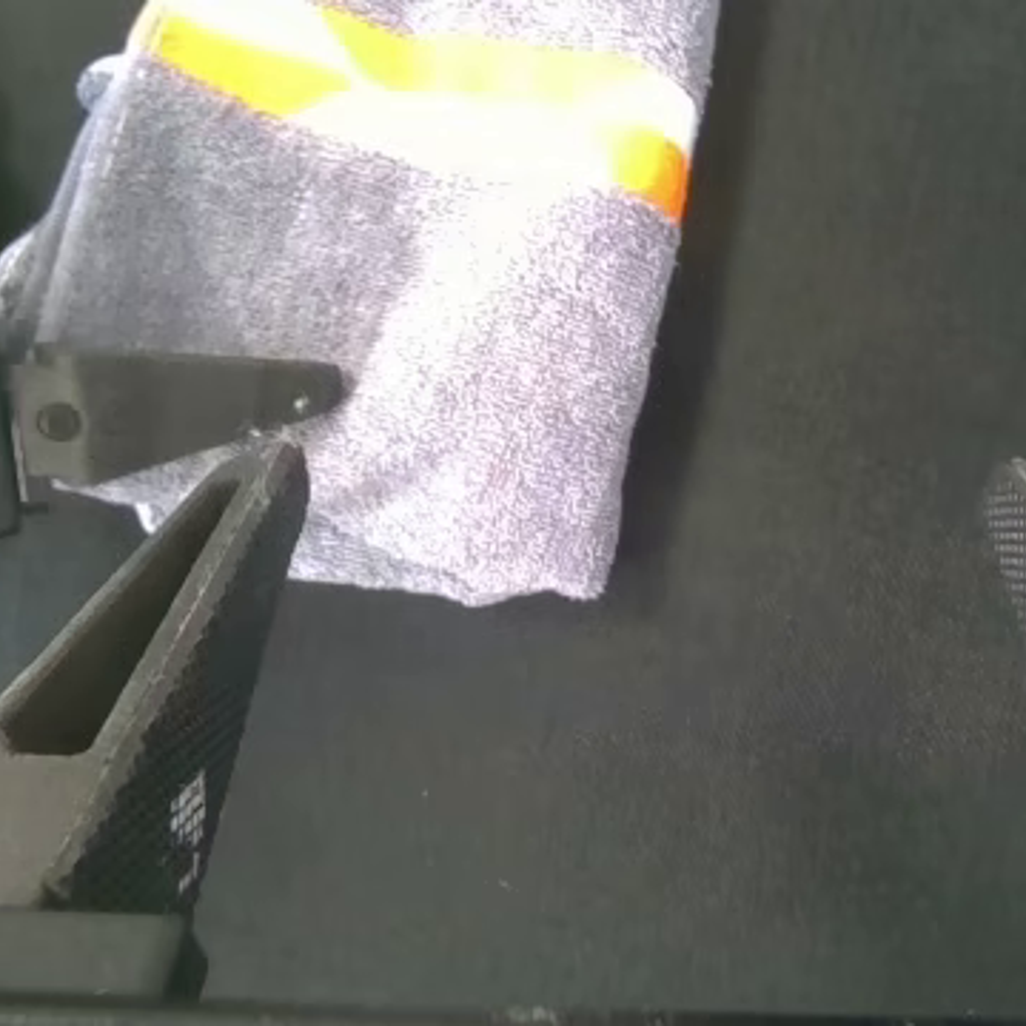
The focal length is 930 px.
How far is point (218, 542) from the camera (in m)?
0.103
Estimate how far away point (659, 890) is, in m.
0.262
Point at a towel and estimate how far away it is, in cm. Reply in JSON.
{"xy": [374, 186], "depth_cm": 25.8}
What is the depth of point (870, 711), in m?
0.251
